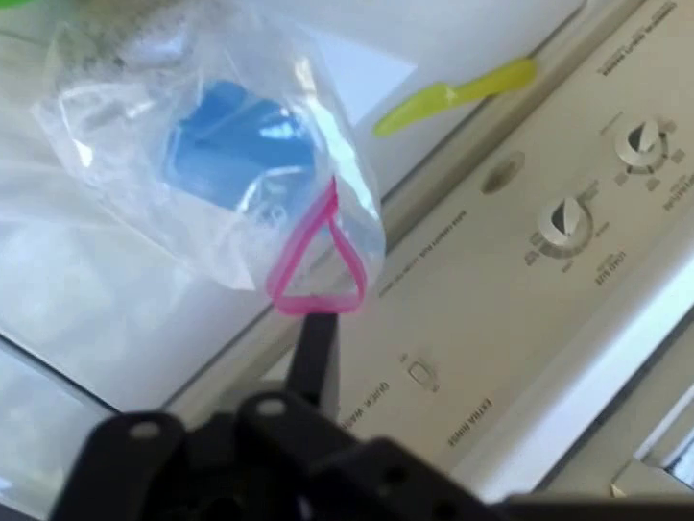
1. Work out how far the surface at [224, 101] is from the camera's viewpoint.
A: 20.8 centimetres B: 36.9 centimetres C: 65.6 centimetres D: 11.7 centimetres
B: 36.9 centimetres
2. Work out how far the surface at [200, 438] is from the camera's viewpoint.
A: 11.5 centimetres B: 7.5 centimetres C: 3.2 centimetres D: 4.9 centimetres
A: 11.5 centimetres
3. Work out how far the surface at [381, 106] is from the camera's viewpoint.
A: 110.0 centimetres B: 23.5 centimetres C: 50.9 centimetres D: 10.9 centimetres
C: 50.9 centimetres
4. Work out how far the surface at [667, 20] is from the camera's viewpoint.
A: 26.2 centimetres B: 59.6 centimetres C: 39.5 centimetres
B: 59.6 centimetres
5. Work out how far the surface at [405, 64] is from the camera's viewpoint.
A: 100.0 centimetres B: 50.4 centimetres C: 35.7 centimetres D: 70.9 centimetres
B: 50.4 centimetres
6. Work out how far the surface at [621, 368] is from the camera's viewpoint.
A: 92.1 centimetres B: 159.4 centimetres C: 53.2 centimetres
C: 53.2 centimetres
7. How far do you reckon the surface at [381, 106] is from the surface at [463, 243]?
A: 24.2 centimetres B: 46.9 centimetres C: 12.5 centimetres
C: 12.5 centimetres
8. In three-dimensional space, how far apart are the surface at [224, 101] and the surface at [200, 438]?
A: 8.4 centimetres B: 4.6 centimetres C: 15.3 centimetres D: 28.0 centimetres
D: 28.0 centimetres
